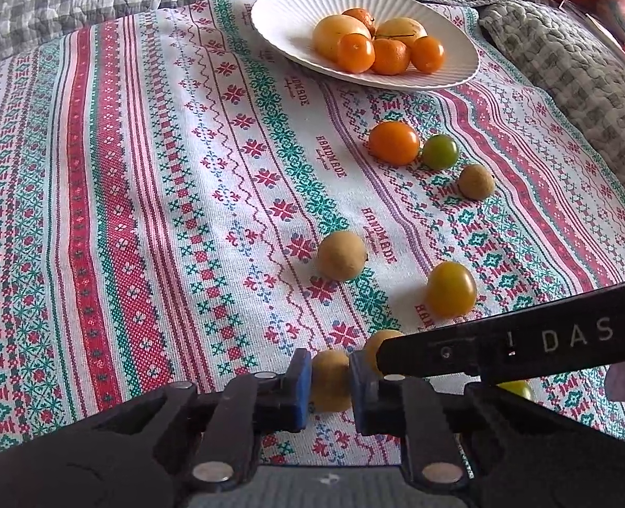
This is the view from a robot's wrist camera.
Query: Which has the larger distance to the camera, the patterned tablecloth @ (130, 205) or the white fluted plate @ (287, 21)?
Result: the white fluted plate
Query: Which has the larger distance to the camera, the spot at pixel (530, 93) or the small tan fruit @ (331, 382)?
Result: the spot at pixel (530, 93)
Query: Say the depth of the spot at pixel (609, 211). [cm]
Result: 28.8 cm
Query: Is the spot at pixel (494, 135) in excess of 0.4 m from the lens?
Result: nope
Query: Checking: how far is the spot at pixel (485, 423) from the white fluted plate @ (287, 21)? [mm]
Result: 353 mm
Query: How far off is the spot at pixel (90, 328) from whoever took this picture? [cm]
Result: 17.5 cm
